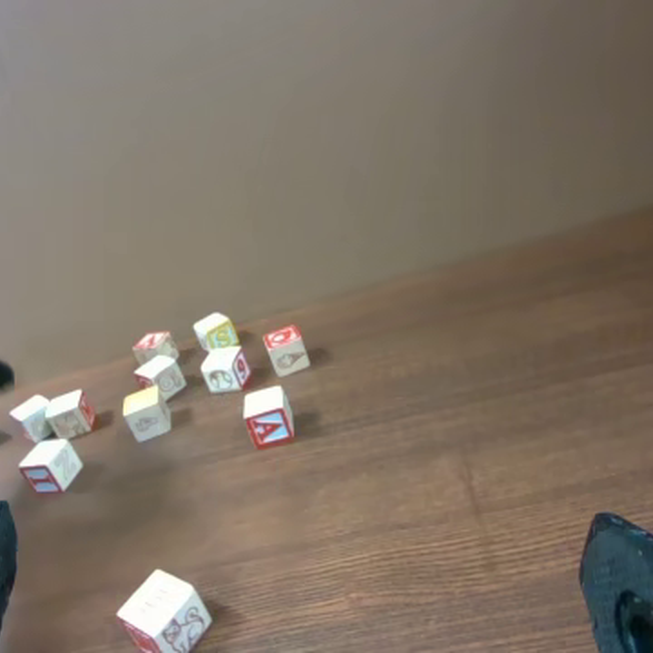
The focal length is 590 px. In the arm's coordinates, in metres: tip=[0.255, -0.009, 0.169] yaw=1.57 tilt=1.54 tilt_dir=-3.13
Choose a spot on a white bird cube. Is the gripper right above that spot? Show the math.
White bird cube: pixel (165, 617)
Going straight down, the gripper lands: below the image
Gap right in the image ≈ -0.114 m
Gap up in the image ≈ 0.121 m
Image right, in the arm's axes = (cos(yaw), sin(yaw)) = (cos(1.57), sin(1.57)) = (0.001, 1.000)
Image up, in the arm's axes = (-sin(yaw), cos(yaw)) = (-1.000, 0.001)
Move = gap right × image right + gap up × image up = -0.114 × (0.001, 1.000) + 0.121 × (-1.000, 0.001) = (-0.121, -0.114) m
New position = tip + move = (0.255, -0.009) + (-0.121, -0.114) = (0.134, -0.123) m
Distance to move = √((-0.121)² + (-0.114)²) = 0.166 m
Lined up (within 0.02 m)? 0.166 ≥ 0.02, so no
